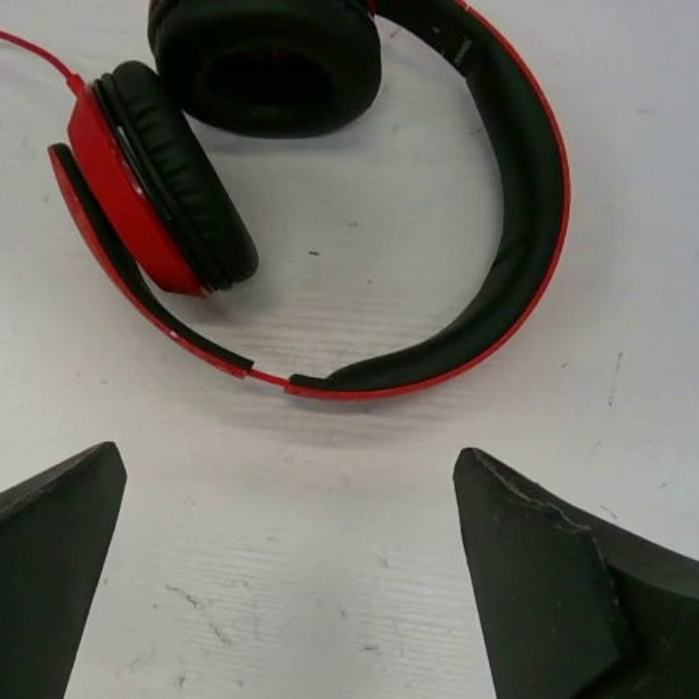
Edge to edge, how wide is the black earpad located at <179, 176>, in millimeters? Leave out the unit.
23
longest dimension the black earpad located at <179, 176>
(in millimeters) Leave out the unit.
81
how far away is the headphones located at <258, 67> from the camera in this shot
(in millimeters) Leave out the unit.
253
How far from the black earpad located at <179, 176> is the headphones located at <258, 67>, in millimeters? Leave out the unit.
79
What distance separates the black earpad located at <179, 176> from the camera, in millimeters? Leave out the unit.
206
